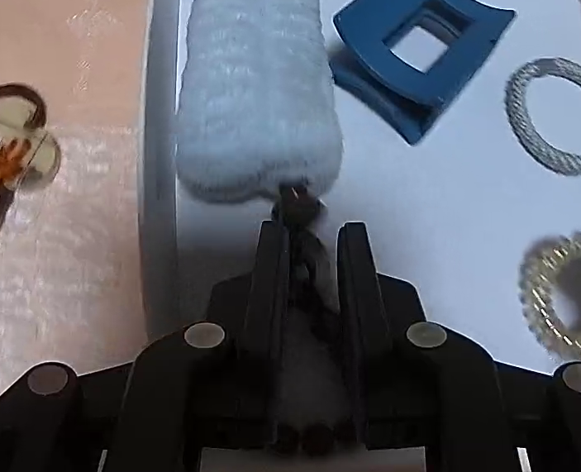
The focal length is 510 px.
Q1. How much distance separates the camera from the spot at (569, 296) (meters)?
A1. 0.165 meters

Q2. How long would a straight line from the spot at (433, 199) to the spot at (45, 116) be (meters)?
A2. 0.143 meters

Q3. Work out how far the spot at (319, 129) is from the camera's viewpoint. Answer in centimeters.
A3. 14.5 centimeters

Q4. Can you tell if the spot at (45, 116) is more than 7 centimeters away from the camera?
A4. yes

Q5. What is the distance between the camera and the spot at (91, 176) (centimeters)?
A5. 16.6 centimeters

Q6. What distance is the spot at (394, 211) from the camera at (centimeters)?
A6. 17.1 centimeters

